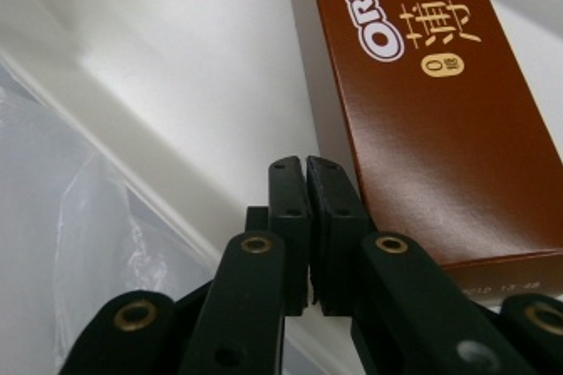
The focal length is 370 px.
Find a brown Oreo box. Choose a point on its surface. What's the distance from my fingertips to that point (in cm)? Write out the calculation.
Where the fingertips would meet: pixel (299, 195), depth ≈ 11.2 cm
Brown Oreo box: pixel (429, 126), depth ≈ 9.2 cm
Forward = object depth - fingertip depth = 9.2 - 11.2 = -2.0 cm
Right of the fingertips ≈ 3.2 cm
Down from the fingertips ≈ -1.9 cm
Total distance = sqrt(forward^2 + right^2 + down^2) = sqrt((-2.0)^2 + 3.2^2 + (-1.9)^2) = 4.2 cm
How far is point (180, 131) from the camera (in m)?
0.16
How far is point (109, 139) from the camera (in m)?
0.15
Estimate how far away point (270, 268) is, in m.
0.06
